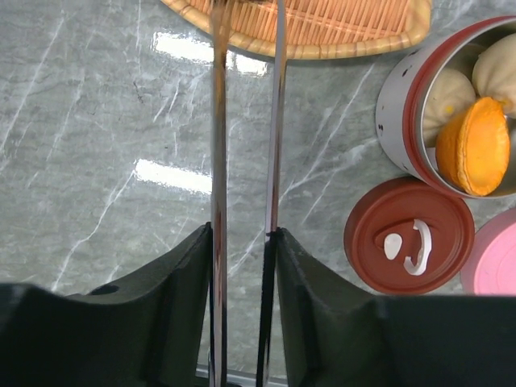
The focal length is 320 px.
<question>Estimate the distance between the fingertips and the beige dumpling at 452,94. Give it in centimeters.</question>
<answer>18 centimeters.</answer>
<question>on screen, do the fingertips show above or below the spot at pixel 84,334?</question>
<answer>The fingertips appear above the spot at pixel 84,334 in the photo.</answer>
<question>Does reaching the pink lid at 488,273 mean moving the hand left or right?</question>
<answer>Right, judging by the image.</answer>
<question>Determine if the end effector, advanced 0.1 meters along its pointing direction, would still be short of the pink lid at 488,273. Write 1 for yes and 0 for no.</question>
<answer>0</answer>
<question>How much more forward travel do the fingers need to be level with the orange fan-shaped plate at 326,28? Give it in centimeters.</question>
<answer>About 16 centimeters along the axis.</answer>
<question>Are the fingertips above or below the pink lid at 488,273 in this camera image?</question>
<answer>In the camera image, the fingertips are above the pink lid at 488,273.</answer>
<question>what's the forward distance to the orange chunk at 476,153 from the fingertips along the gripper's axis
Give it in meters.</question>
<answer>0.08 meters from the fingertips.</answer>
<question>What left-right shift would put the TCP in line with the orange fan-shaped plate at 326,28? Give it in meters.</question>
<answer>Roughly 0.06 meters to the right for the orange fan-shaped plate at 326,28.</answer>
